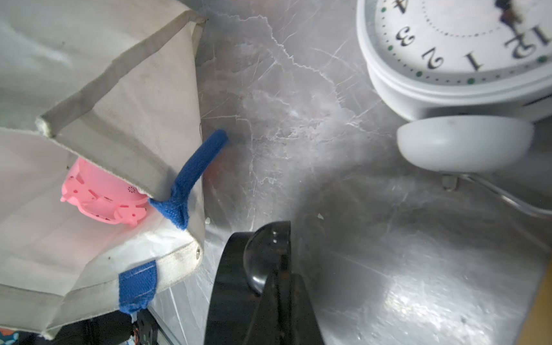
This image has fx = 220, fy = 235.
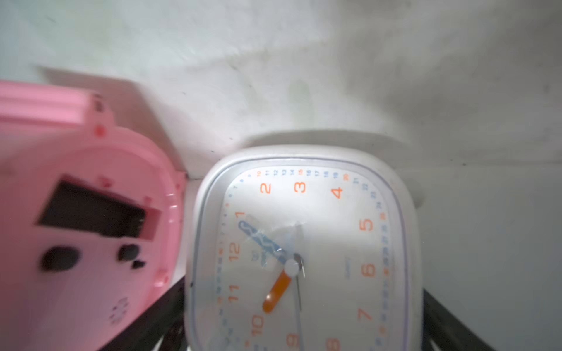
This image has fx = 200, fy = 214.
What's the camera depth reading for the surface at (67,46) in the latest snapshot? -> About 67 mm
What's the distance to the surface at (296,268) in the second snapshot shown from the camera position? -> About 80 mm
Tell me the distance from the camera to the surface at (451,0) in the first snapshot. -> About 93 mm
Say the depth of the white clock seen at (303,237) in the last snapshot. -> About 82 mm
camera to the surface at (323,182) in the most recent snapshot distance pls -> About 81 mm
